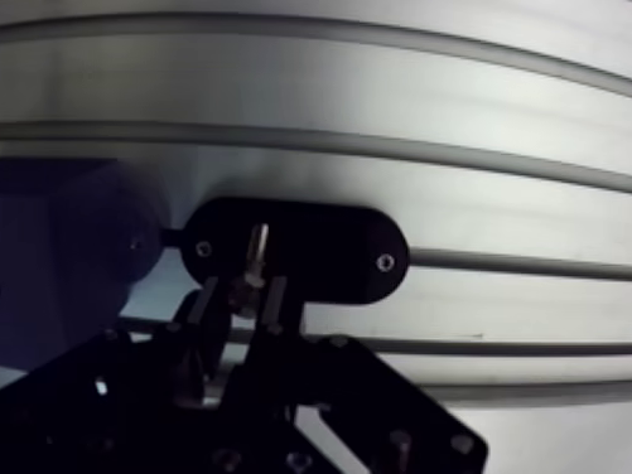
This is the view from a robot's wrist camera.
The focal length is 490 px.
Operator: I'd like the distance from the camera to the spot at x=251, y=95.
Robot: It's about 20.2 cm away.
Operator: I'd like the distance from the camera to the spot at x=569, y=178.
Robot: It's about 21.8 cm away.
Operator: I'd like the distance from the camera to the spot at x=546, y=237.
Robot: It's about 22.2 cm away.
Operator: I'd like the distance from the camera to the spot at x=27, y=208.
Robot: It's about 14.6 cm away.
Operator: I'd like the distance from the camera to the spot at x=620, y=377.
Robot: It's about 25.3 cm away.
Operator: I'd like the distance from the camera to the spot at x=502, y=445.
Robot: It's about 25.1 cm away.
